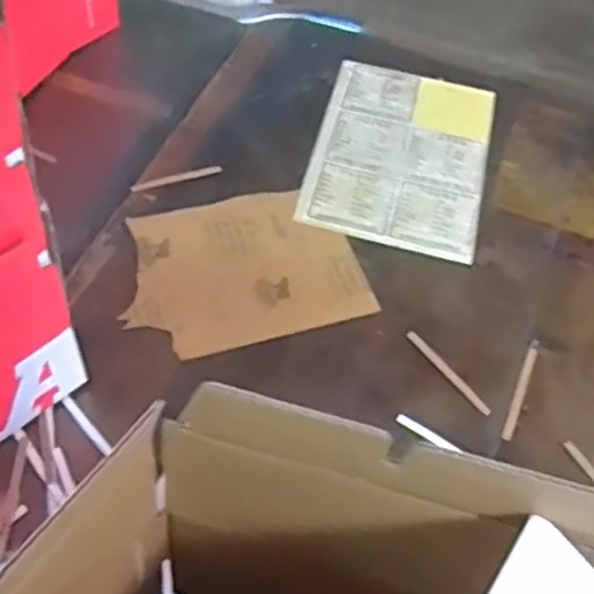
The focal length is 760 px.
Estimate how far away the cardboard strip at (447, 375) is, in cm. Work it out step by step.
Edge pixels: (408, 332), (489, 415)
True size ≈ 10.2 cm
Size in the image = √((489 - 408)² + (415 - 332)²) = 116 px
Distance from the camera = focal length · true size / size in the image = 760 · 10.2 / 116 = 66.8 cm
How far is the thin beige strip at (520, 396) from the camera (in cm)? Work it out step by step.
Edge pixels: (536, 340), (505, 441)
True size ≈ 9.1 cm
Size in the image = √((536 - 505)² + (441 - 340)²) = 106 px
Distance from the camera = focal length · true size / size in the image = 760 · 9.1 / 106 = 65.2 cm
